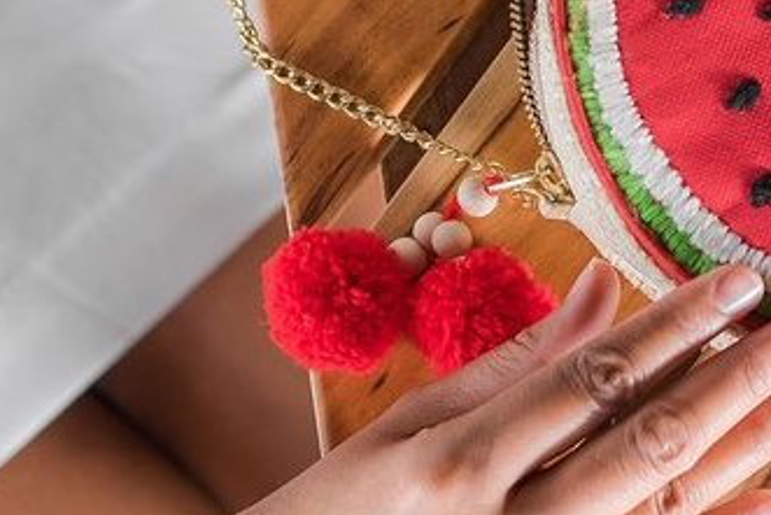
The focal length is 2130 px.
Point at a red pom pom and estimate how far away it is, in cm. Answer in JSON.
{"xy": [336, 299], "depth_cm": 53.8}
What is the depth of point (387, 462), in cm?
46.9
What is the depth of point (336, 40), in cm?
57.4
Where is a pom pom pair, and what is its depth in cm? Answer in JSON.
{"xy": [394, 299], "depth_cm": 54.5}
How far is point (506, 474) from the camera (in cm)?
46.1
